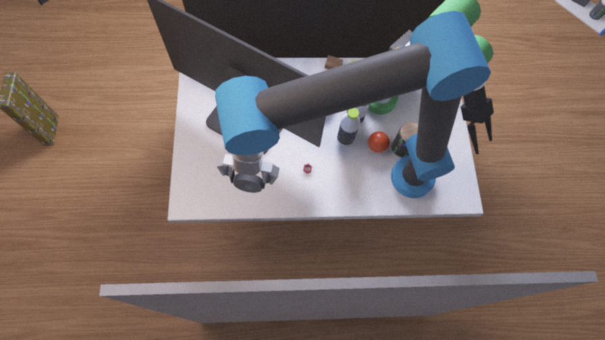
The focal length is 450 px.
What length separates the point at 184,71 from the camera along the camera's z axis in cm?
132.6

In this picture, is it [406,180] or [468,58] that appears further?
[406,180]

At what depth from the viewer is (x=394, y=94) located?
0.74 meters

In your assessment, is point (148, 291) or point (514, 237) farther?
point (514, 237)

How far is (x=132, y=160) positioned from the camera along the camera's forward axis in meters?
2.06

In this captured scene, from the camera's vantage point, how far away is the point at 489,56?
1.08 m

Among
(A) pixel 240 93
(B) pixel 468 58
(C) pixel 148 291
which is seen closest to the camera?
(B) pixel 468 58

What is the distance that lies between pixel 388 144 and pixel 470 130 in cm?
24.4

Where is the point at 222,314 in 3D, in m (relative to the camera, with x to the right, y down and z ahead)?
(-0.249, 0.451, 1.388)

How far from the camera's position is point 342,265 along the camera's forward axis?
1.92 meters

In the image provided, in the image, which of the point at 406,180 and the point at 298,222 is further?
the point at 298,222

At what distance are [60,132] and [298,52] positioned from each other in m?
1.19

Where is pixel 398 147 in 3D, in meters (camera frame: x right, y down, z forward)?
(0.285, -0.068, 1.330)

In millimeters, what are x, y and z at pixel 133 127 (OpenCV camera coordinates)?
(-805, -204, 2119)

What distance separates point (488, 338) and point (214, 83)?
1.50 m

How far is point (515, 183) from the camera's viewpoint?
209.5 centimetres

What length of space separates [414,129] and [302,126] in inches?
12.94

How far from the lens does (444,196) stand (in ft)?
4.38

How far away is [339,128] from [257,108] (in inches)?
22.93

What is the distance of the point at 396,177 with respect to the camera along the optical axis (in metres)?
1.31

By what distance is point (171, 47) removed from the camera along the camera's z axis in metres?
1.23

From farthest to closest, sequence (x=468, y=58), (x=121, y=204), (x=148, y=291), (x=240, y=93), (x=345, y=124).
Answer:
(x=121, y=204) → (x=345, y=124) → (x=148, y=291) → (x=240, y=93) → (x=468, y=58)

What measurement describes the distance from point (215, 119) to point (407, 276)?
0.80 meters
